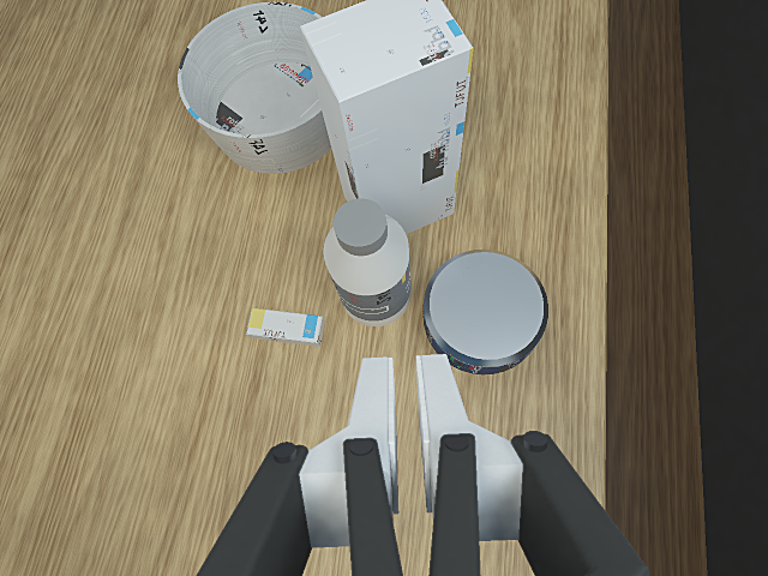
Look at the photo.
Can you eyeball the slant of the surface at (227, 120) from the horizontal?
0°
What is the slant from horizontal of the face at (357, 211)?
0°
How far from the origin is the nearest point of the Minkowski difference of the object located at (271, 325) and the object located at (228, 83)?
11.9 cm
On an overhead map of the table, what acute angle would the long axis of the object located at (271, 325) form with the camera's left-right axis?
8°
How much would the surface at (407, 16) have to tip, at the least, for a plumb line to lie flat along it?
90°
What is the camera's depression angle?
70°
